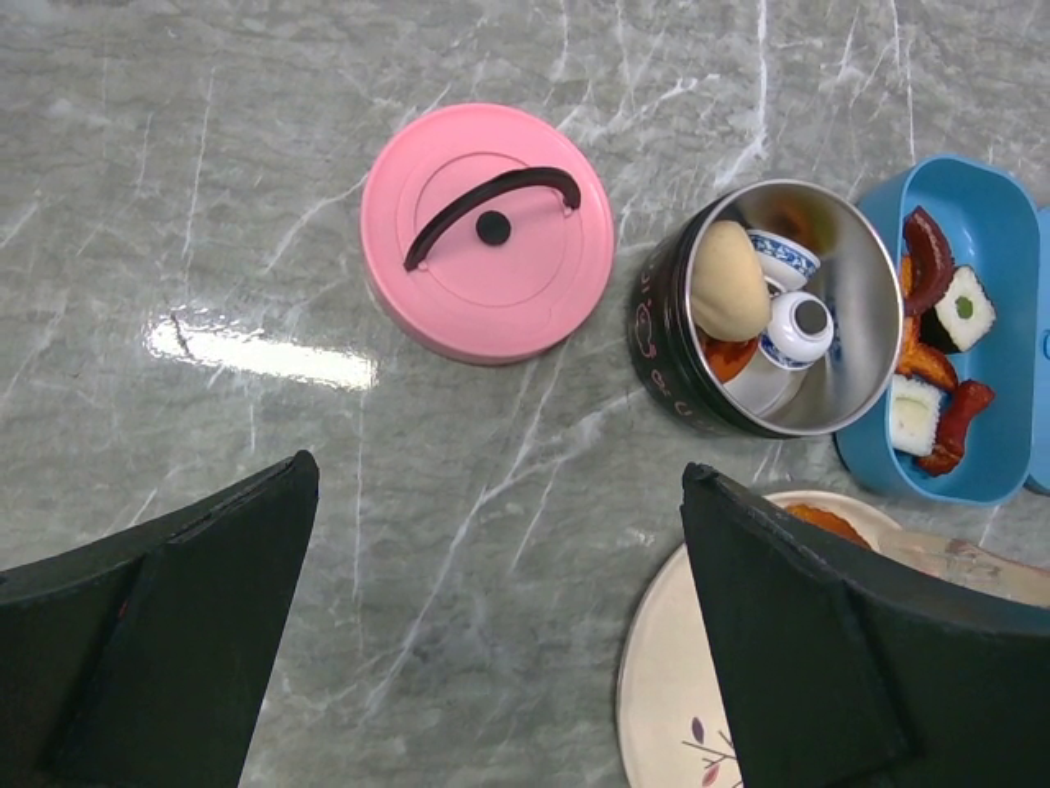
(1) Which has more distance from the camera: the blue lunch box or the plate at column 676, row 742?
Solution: the blue lunch box
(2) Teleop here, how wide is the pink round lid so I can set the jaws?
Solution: 12 cm
